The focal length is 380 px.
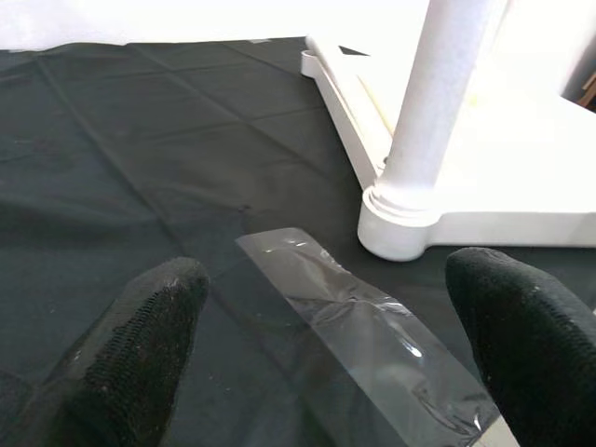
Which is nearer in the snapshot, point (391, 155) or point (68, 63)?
point (391, 155)

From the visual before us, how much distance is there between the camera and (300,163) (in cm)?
35.5

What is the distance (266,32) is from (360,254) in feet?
2.227

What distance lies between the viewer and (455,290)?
3.84 inches

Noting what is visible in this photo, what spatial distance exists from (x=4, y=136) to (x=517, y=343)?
414mm

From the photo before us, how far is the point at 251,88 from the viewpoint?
518 millimetres

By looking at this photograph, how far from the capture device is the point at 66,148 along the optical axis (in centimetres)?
32.8

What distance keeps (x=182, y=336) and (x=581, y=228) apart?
31.3 cm

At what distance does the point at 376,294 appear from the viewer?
229 millimetres

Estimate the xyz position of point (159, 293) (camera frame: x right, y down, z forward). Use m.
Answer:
(-0.029, 0.015, 0.077)

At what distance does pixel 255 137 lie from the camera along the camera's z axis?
0.392 m

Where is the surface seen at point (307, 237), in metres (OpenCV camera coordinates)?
(0.006, 0.010, 0.266)

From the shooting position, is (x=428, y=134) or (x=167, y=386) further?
(x=428, y=134)

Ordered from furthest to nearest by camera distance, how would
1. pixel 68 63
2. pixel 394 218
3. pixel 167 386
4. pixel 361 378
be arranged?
pixel 68 63 → pixel 394 218 → pixel 361 378 → pixel 167 386

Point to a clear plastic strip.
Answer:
[372, 327]

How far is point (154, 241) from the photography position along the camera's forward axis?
243mm

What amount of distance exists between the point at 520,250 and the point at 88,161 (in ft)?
1.163

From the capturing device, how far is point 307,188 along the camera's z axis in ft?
1.047
